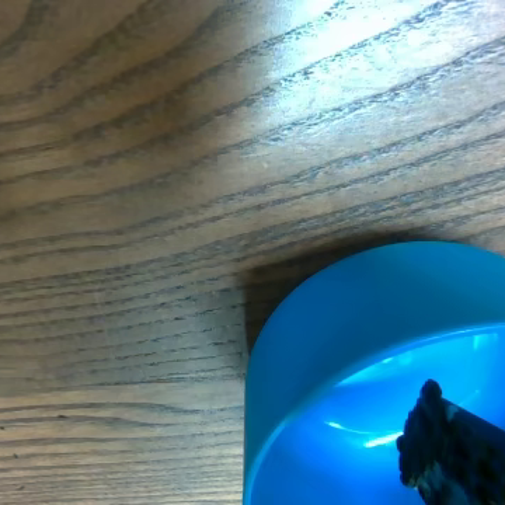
Q: So how far away from us is the blue bowl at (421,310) in this picture, in centimetres? Round it. Return JSON.
A: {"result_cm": 8}
Q: need to line the fingers up with the blue bowl, which way, left or right? Return JSON.
A: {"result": "right"}
Q: wrist camera vertical offset from the gripper axis to the blue bowl
Give it in centimetres. Round it. Return JSON. Count up as positive.
A: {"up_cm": 3}
